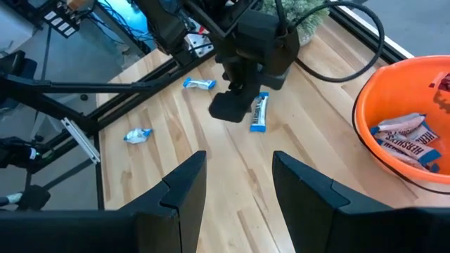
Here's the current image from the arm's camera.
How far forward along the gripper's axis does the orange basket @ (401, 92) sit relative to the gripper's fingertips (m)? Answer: 0.244m.
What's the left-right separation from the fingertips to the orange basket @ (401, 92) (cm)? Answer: 25.8cm right.
